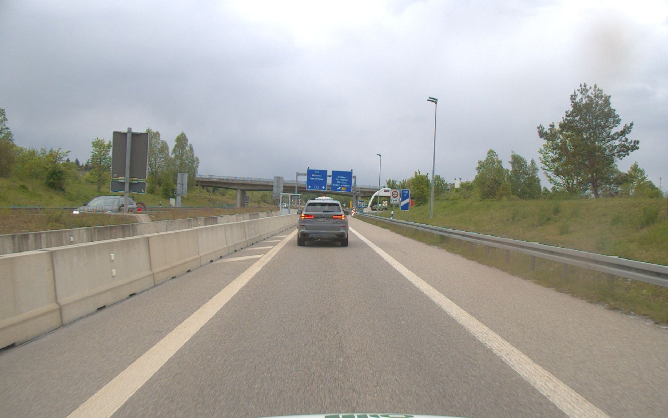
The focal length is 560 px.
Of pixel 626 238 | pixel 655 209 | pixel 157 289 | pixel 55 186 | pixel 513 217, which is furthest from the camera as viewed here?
pixel 55 186

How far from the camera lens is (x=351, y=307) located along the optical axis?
8.69 m

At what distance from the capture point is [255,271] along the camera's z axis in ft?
43.0

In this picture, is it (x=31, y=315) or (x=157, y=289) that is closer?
(x=31, y=315)

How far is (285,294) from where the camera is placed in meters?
9.85

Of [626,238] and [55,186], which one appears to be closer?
[626,238]

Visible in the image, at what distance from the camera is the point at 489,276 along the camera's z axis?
13000 millimetres

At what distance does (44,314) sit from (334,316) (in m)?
3.65

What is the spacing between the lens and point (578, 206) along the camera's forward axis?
92.2 ft

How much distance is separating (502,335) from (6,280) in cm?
558

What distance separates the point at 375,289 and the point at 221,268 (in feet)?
15.7

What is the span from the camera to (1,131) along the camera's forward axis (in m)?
65.3

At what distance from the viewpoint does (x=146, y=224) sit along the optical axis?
1921 centimetres

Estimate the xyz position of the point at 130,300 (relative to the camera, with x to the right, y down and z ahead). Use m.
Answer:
(-3.29, 1.42, 8.84)

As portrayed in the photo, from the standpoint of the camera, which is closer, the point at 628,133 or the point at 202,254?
the point at 202,254

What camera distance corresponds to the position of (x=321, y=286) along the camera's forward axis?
35.9 ft

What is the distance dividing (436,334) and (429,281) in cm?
503

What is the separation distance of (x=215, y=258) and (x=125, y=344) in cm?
943

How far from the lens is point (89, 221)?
1649 centimetres

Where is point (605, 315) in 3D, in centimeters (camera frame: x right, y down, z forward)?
(395, 155, 835)

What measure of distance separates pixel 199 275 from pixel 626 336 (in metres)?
8.43

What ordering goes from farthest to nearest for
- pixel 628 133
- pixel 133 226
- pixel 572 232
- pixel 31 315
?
pixel 628 133 > pixel 572 232 > pixel 133 226 > pixel 31 315

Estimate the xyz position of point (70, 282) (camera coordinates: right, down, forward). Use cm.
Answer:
(-346, 94, 722)
